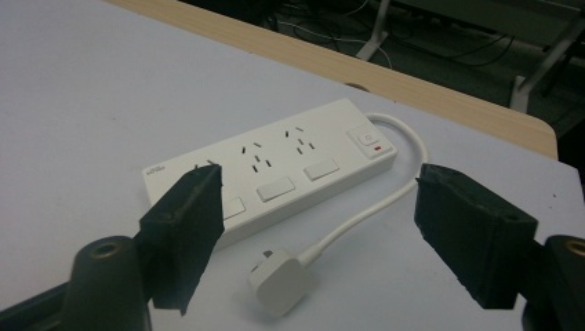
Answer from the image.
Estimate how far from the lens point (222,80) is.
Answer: 36.9 cm.
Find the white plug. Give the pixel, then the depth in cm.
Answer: (276,280), 19.2 cm
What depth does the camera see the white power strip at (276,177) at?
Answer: 25.2 cm.
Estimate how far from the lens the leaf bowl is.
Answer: I don't see any leaf bowl in this image.
